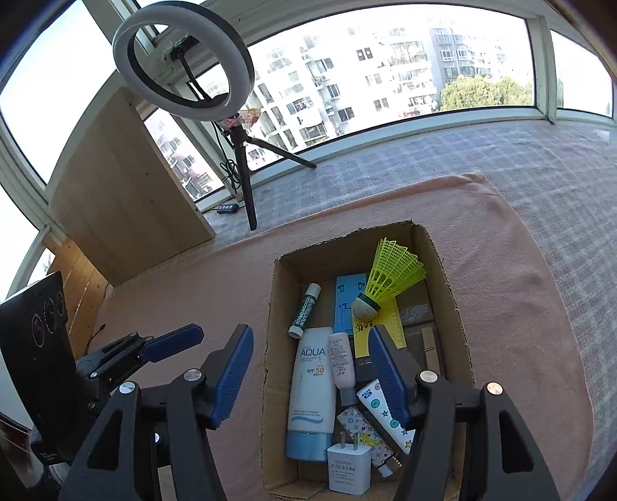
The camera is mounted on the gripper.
### how much further is the surface at (193, 148) than the surface at (491, 165) from the cam
Report lengths in cm. No need to be exact.
Approx. 17 cm

